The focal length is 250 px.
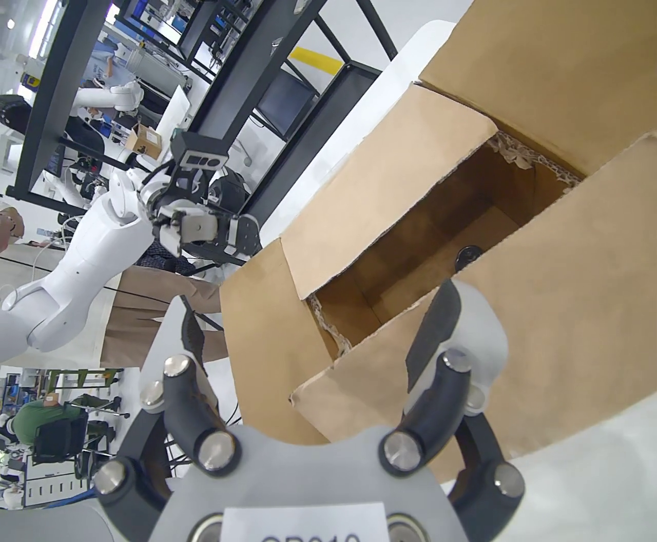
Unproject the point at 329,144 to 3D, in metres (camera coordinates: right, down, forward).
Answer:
(0.018, -0.294, 0.553)

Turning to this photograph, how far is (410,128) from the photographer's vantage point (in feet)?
0.783

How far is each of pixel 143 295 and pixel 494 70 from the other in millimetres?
916

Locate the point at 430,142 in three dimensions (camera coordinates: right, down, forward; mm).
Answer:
(102, -122, 221)

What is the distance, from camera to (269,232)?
60.9 cm

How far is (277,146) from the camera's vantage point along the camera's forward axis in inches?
71.24

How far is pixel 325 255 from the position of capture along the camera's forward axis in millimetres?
275

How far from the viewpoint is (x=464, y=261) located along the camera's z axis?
0.994 ft

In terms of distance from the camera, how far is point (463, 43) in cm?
20.6

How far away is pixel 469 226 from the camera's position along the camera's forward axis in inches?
12.78

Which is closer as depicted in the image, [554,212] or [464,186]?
[554,212]

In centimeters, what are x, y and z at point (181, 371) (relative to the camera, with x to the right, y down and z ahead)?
(-4.2, 3.0, 7.6)

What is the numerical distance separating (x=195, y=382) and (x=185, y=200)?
339 mm

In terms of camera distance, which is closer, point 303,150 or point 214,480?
point 214,480

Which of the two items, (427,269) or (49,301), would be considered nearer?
(427,269)

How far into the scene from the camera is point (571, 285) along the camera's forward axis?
140mm

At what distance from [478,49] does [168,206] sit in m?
0.385

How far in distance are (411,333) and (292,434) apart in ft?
0.497

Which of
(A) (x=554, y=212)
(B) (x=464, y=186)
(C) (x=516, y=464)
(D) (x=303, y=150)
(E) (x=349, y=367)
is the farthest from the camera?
(D) (x=303, y=150)

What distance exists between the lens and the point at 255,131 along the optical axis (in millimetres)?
2058

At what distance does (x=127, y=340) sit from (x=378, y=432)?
2.925ft

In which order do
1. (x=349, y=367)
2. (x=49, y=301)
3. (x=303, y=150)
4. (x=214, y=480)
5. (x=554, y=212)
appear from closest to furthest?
(x=214, y=480)
(x=554, y=212)
(x=349, y=367)
(x=49, y=301)
(x=303, y=150)

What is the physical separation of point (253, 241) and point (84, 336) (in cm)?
60.8
